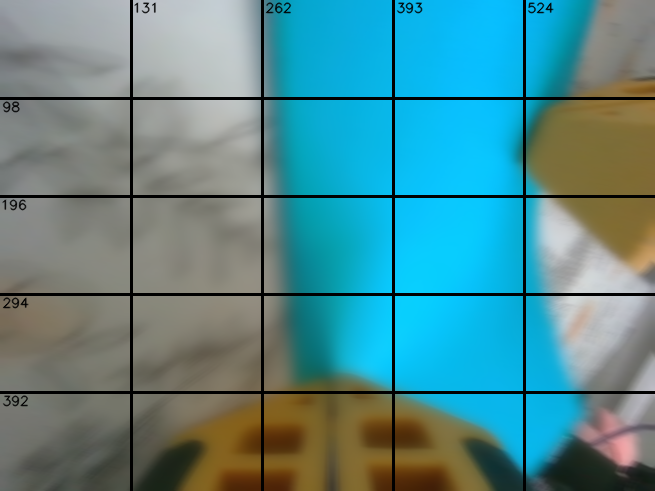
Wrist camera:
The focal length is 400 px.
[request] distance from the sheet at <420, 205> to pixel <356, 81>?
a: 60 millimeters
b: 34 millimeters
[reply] b
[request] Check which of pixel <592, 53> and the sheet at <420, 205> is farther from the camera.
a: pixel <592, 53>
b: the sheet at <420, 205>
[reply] a
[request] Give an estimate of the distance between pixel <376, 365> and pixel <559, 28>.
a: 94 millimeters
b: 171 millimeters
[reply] a
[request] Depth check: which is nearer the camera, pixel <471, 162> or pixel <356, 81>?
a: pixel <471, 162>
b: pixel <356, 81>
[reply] b
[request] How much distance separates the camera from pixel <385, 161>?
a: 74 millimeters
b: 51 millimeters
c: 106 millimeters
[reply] a
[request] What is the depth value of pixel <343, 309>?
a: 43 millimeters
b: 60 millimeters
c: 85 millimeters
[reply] c
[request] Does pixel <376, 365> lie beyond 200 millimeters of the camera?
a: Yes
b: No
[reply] b
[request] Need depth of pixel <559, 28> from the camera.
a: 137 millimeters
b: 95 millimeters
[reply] b
